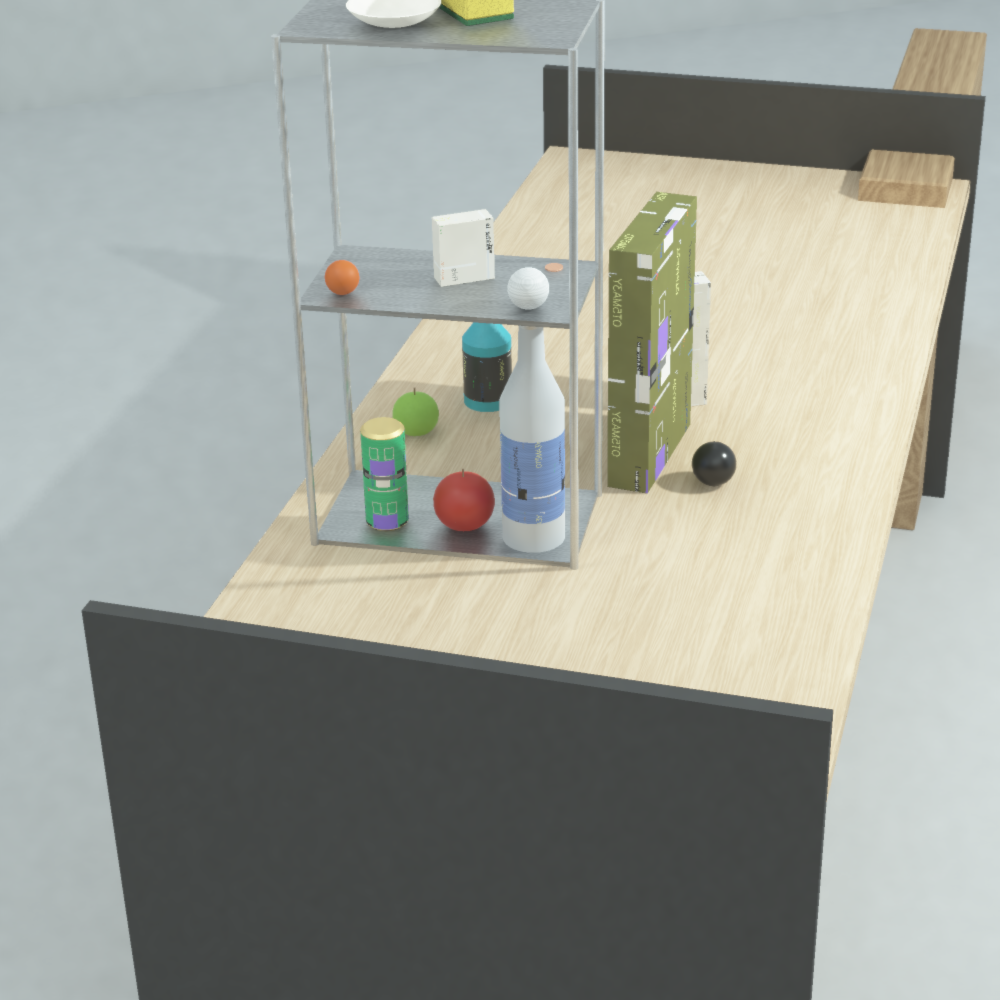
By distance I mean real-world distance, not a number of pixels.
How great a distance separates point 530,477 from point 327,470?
36.0 cm

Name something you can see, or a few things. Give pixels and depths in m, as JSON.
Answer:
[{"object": "bowl", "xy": [392, 11], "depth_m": 2.231}, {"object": "box", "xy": [463, 247], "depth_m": 2.353}]

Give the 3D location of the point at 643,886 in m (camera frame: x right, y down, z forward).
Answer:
(0.144, 0.387, 2.052)

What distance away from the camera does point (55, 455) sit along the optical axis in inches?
157.37

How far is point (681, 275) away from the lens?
2.566 m

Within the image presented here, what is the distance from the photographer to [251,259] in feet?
15.752

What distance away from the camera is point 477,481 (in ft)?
8.122

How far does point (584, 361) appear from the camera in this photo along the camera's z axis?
2.912 meters

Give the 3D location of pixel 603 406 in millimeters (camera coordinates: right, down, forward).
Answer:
(141, -127, 2792)

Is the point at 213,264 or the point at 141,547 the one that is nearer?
the point at 141,547

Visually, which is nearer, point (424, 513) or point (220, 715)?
point (220, 715)

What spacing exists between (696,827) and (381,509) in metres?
0.669

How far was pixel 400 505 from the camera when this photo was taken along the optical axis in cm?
249.2

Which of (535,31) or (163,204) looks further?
(163,204)

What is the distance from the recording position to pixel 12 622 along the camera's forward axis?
3490 millimetres

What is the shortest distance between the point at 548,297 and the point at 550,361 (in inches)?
22.69

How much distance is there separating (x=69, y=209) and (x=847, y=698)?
3362 mm

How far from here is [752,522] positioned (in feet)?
8.267
